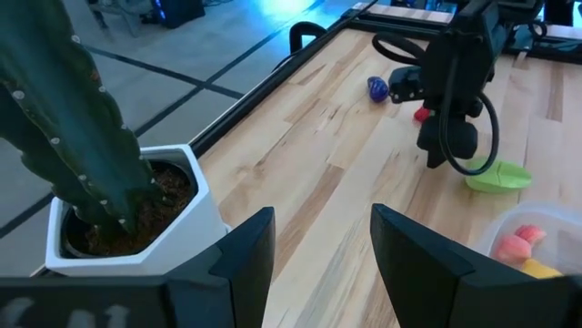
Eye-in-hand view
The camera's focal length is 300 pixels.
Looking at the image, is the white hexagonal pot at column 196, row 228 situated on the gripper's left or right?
Left

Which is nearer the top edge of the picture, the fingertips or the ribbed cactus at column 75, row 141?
The ribbed cactus at column 75, row 141

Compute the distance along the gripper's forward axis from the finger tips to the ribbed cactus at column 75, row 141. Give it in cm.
7.9 cm

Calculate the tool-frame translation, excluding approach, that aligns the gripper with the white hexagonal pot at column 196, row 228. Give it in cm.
9.7 cm to the left / 8.5 cm down

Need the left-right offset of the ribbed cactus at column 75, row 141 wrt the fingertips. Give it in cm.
14.7 cm to the left

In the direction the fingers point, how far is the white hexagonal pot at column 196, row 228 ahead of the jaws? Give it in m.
0.130 m

